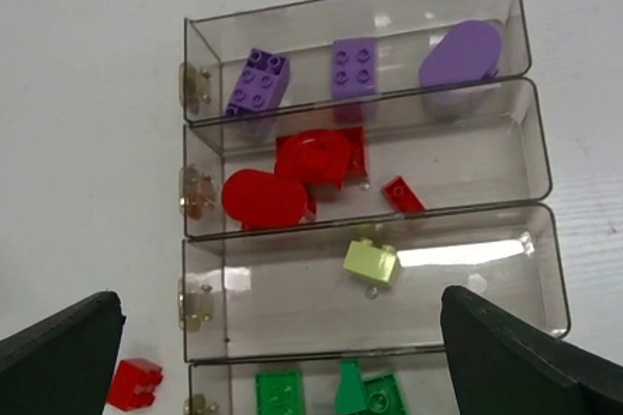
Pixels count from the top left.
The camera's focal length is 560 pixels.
Operator: A bar sliding in from the left side of the image would reach which one last, the gold latch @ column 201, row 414 or the yellow-green lego @ column 373, row 263?
Robot: the yellow-green lego
Operator: If a vertical crop line were drawn between the gold latch and the yellow-green lego @ column 373, row 263, which side, left or right, should you keep to retain the gold latch?
Robot: left
Operator: After a vertical flip (top swapped with bottom), which half of the image would the small red lego @ column 138, row 376 be in, right or left?
Robot: left
